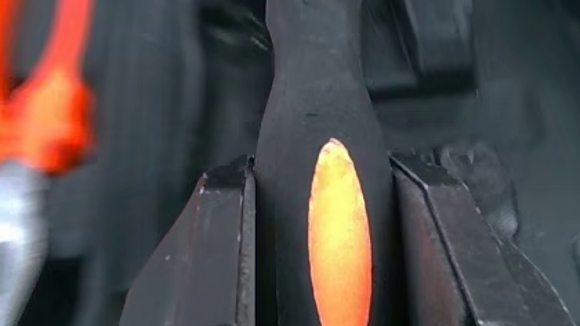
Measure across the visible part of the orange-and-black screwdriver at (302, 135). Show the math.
Physical span ≈ 1.9 cm
Edge pixels: (260, 137), (382, 134)
Apparent span = sqrt((382 - 260)^2 + (137 - 134)^2) = 122 px
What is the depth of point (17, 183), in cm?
14.2
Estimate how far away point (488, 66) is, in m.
0.156
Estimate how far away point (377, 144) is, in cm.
8.4
